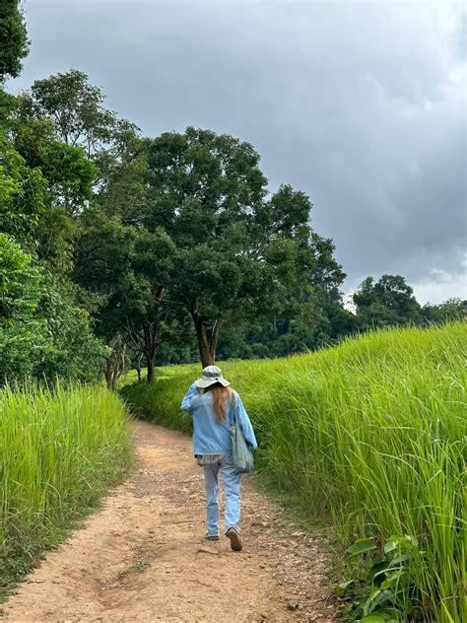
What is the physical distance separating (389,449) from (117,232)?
16122mm

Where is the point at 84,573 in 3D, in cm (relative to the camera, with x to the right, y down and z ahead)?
(-128, 224, 439)

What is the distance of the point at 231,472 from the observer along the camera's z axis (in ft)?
16.1

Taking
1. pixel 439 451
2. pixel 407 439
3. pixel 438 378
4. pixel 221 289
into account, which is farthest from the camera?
pixel 221 289

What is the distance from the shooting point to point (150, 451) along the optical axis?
38.9ft

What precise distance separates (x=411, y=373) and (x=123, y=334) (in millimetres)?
24452

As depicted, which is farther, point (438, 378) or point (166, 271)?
point (166, 271)

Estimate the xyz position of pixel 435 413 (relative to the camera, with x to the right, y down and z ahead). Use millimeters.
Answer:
(1435, 723, 3645)

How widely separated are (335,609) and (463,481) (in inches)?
51.6

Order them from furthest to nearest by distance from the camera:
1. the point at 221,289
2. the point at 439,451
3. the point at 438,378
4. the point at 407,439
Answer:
1. the point at 221,289
2. the point at 438,378
3. the point at 407,439
4. the point at 439,451

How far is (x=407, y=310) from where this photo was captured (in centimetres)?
4938

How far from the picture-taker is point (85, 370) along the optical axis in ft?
47.3

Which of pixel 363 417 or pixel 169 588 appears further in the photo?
pixel 363 417

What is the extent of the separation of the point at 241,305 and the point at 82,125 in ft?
30.4

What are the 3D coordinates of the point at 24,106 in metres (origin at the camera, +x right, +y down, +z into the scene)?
(-7.05, -6.88, 17.31)

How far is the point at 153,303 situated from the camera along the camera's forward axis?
78.9 feet

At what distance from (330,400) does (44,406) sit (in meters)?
3.43

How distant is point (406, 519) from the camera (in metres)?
3.14

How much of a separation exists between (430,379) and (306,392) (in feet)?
8.06

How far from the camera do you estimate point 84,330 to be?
45.5 ft

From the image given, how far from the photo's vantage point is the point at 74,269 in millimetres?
19547

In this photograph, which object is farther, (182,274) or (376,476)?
(182,274)

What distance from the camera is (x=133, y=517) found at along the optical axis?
6297mm
